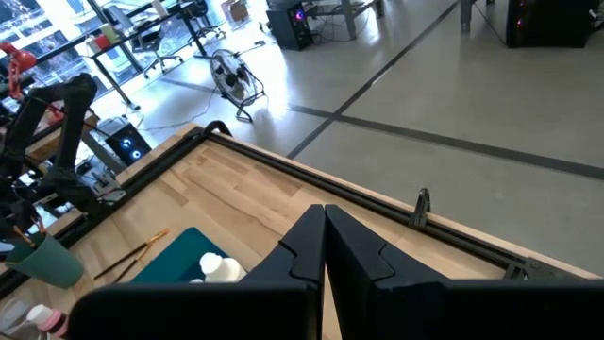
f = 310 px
Q1. Depth to the point at (165, 261), please.
A1. The camera is separated from the point at (165, 261) by 1.9 ft.

Q2. From the point at (390, 195), how far is the point at (432, 79)?
A2. Going straight from the point at (390, 195) to the point at (432, 79) covers 3.9 ft.

Q3. what's the real distance the point at (432, 97) to the point at (165, 261)
A3. The distance from the point at (432, 97) to the point at (165, 261) is 6.9 ft.

Q4. From the camera, how far is the point at (327, 46)?
A4. The point at (327, 46) sits 11.3 ft from the camera.

Q5. Please tell me the depth of the point at (390, 195) as seen from the camera.
A5. Seen from the camera, the point at (390, 195) lies at a depth of 5.4 ft.

Q6. Distance of the point at (432, 97) from the lens?
A6. The camera sees the point at (432, 97) at a depth of 7.1 ft.

Q7. What depth does the camera see the point at (432, 79) at?
A7. The z-distance from the camera to the point at (432, 79) is 7.6 ft.

Q8. In this image, which is closer: the point at (278, 82) or the point at (141, 77)?
A8. The point at (278, 82) and the point at (141, 77) differ in depth, and the closer of them is the point at (278, 82).

